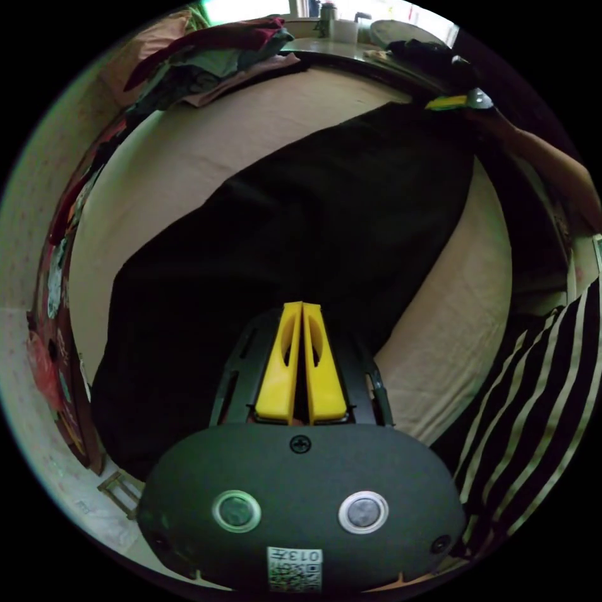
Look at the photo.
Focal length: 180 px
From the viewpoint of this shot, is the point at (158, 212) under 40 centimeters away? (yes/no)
Yes
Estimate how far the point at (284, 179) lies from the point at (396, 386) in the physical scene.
28.4 centimeters
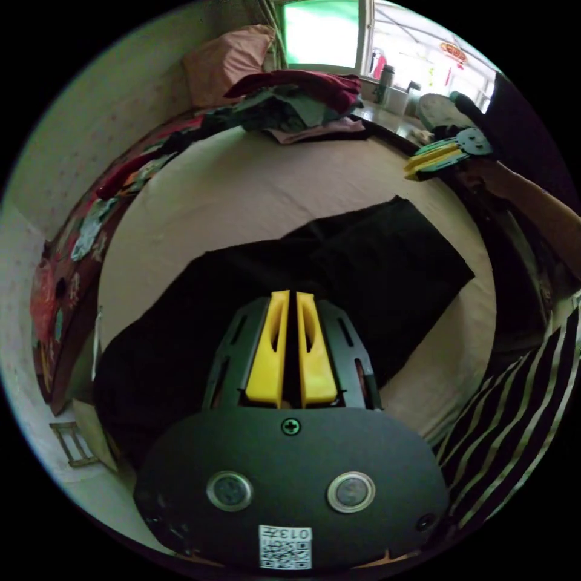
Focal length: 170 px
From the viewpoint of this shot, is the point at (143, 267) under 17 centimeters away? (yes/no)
No
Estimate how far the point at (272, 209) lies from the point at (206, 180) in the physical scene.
23.9 centimeters
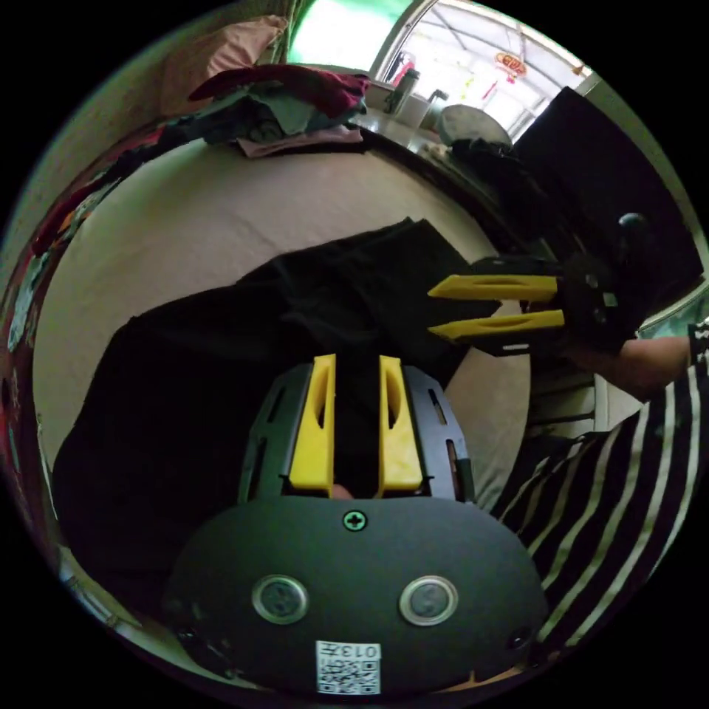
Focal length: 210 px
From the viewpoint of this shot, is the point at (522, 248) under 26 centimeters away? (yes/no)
No
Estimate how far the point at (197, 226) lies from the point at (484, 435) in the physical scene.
54.0 centimeters
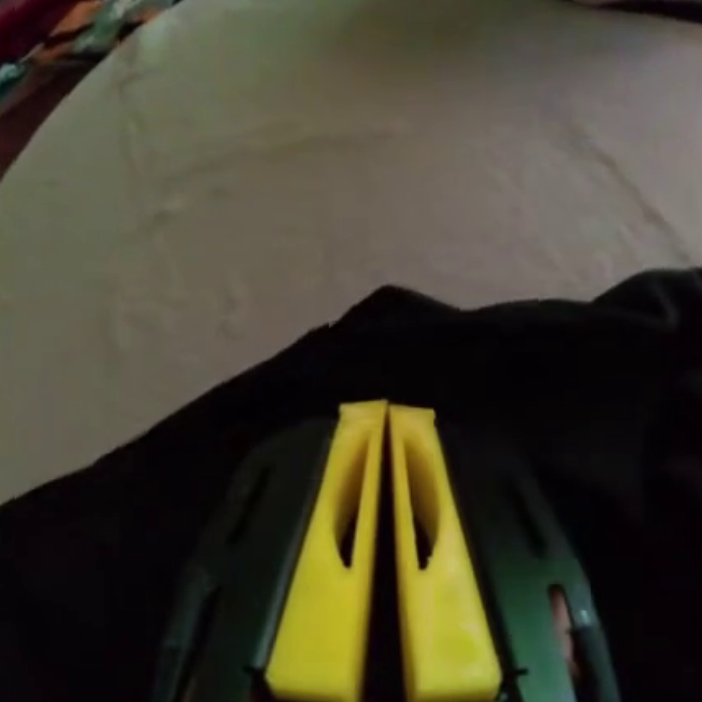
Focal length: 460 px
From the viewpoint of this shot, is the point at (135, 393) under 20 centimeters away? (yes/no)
No
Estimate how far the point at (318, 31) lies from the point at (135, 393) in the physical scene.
36.5 centimeters
